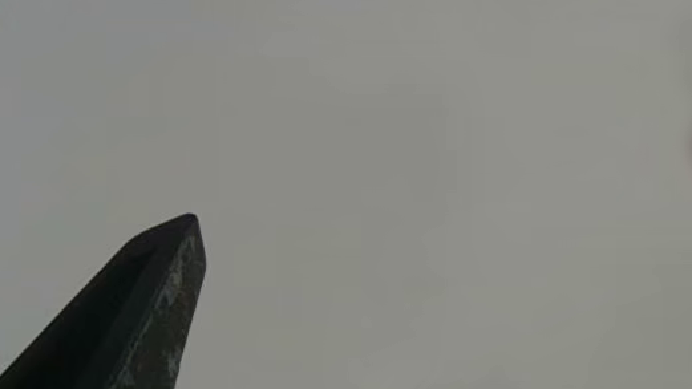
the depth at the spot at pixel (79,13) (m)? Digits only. 0.415
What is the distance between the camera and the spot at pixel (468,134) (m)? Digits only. 0.316
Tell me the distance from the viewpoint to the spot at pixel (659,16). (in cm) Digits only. 34.5
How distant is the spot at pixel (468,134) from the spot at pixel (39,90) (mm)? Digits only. 185
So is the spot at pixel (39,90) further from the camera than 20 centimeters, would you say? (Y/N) Y
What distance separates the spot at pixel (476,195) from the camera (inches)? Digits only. 11.6
